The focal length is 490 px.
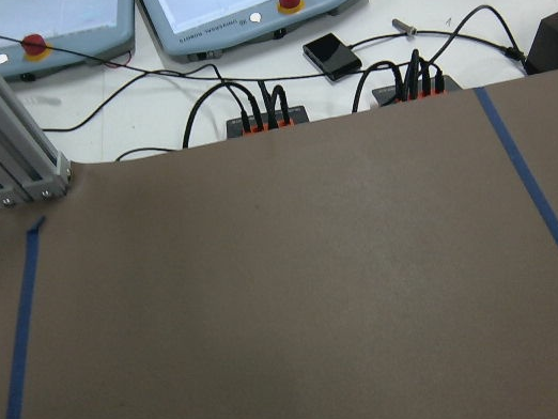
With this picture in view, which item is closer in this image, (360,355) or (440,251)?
(360,355)

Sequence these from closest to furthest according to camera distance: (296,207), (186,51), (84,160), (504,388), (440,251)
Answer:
(504,388) < (440,251) < (296,207) < (84,160) < (186,51)

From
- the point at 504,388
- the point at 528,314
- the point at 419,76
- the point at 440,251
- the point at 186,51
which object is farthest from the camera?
the point at 186,51

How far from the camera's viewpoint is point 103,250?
0.394 metres

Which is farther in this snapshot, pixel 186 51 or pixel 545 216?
pixel 186 51

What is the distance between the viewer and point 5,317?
0.371 m

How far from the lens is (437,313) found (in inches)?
13.17

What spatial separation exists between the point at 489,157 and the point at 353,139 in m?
0.112

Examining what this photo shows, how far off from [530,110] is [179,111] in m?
0.399

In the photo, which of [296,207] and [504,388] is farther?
[296,207]

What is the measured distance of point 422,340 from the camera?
326 mm

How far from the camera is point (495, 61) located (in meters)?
0.608

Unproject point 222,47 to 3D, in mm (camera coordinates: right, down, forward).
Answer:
(-73, -210, 650)

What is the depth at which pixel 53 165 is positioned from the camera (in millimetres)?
407

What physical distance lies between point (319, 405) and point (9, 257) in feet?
0.894

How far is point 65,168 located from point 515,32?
56.1 cm

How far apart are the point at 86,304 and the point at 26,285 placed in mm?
55

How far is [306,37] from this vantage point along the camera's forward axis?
26.54 inches

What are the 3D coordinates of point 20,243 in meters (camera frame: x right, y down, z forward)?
(-0.210, 0.028, 0.407)

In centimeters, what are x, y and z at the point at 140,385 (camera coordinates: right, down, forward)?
(-9.3, 11.8, 33.1)

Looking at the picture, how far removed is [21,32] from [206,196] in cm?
47.8

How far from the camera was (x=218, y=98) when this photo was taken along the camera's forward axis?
0.630 m

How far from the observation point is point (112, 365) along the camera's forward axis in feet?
1.118
